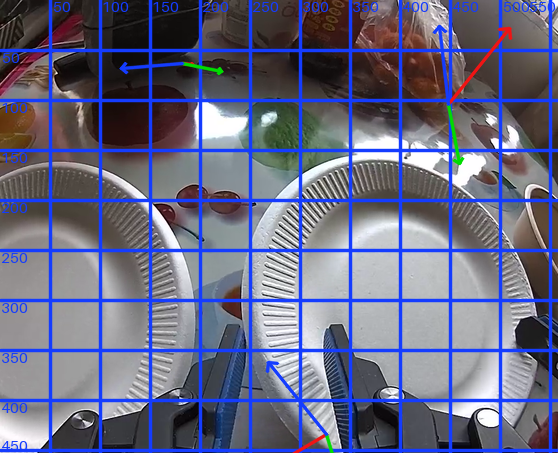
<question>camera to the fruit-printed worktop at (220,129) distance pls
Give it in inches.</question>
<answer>Somewhere near 9.4 inches.</answer>
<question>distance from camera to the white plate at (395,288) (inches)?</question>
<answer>6.2 inches.</answer>
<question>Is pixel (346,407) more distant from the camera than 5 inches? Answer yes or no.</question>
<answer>No.</answer>
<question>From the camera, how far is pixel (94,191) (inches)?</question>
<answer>The camera is 6.3 inches from pixel (94,191).</answer>
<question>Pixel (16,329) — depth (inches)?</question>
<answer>Somewhere near 4.8 inches.</answer>
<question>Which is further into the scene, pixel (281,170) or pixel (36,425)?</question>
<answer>Farther: pixel (281,170)</answer>
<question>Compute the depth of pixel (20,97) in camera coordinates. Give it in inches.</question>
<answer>Around 8.3 inches.</answer>
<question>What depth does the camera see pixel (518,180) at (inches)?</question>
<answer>About 13.5 inches.</answer>
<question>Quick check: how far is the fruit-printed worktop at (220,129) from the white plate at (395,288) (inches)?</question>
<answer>roughly 6.6 inches</answer>
